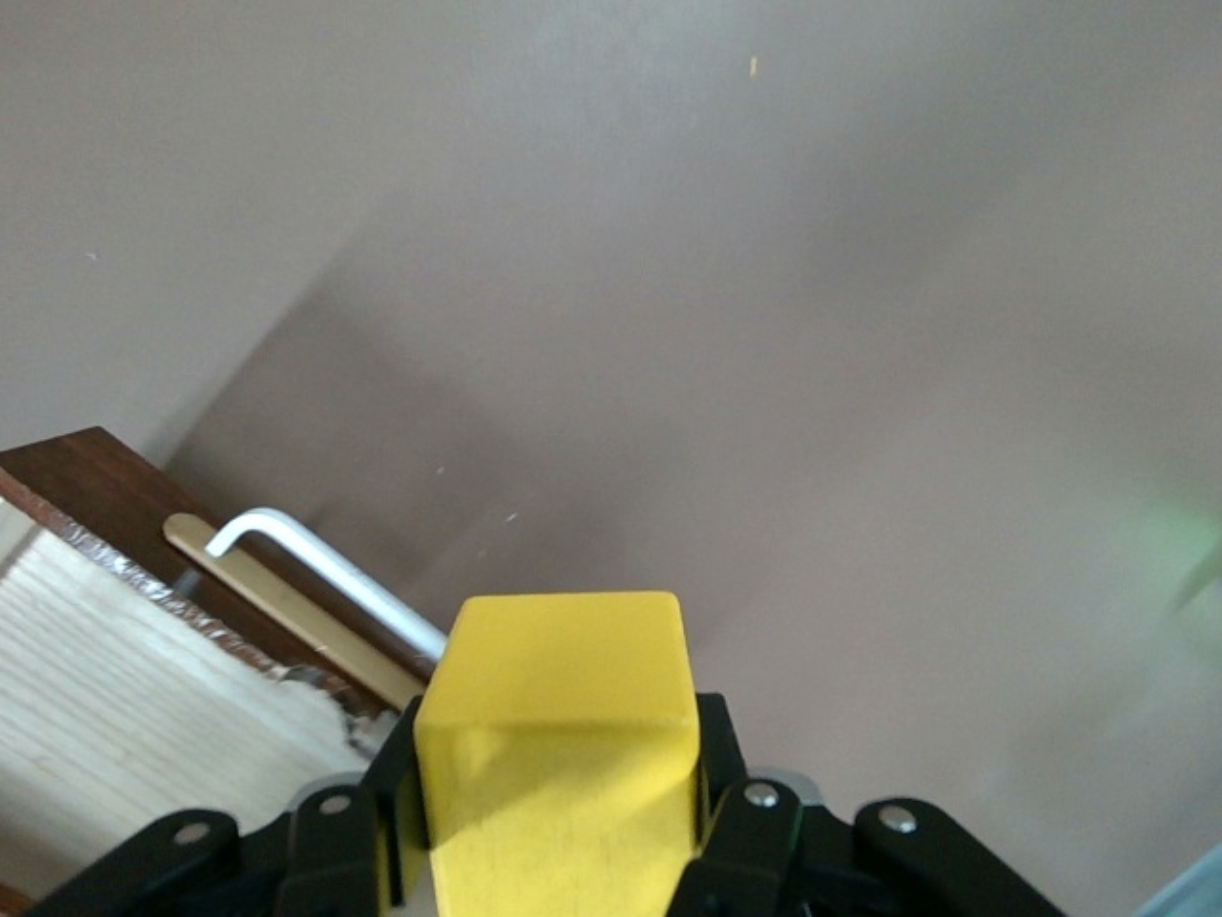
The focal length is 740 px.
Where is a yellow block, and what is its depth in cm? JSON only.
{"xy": [558, 730], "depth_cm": 12.4}
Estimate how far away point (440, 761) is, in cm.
12.6
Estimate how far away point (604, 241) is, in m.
0.452
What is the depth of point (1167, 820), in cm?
60.8
